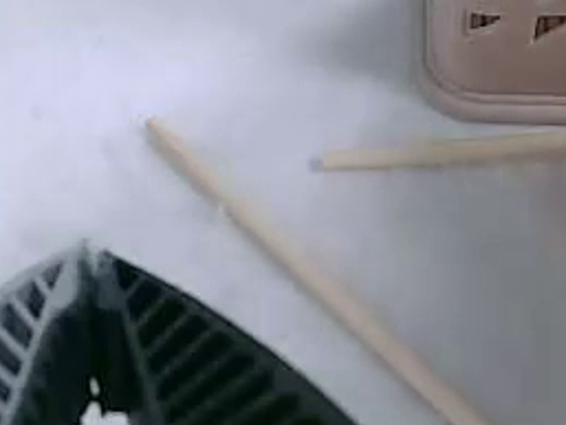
I want to know how far point (443,155) is from the camera. Use inches.
Roughly 10.4 inches

I want to know how far point (564,36) is from the camera. Use inches.
Roughly 9.8 inches

I want to know how far point (51,324) is from the camera. Use inches.
Roughly 4.6 inches

I want to know how far point (267,100) is from the camera. Use inches.
Roughly 11.0 inches

I want to know how far point (342,227) is from the camera. Use inches.
Roughly 10.0 inches

I want to know how far point (104,12) is from the camera. Use inches.
Roughly 11.9 inches

Determine the distance from point (104,12) to point (51,324). Use inches.
Roughly 7.9 inches

